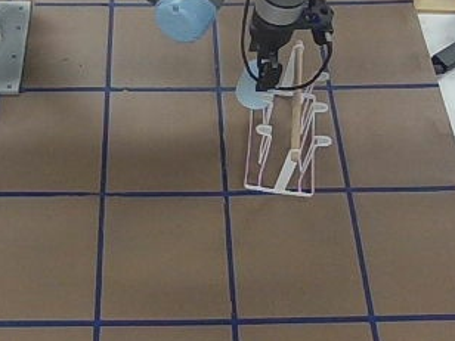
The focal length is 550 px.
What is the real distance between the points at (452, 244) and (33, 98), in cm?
87.3
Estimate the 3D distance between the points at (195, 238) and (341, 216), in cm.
28.2
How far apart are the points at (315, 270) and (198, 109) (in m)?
0.39
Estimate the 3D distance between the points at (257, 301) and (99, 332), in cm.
28.0
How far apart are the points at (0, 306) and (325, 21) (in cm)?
73.9
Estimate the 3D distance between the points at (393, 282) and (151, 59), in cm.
65.6
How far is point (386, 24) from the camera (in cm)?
126.1
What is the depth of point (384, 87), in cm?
117.5
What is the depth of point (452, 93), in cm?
125.7
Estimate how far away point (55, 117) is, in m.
1.15
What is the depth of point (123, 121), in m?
1.14
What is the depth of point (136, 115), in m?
1.15
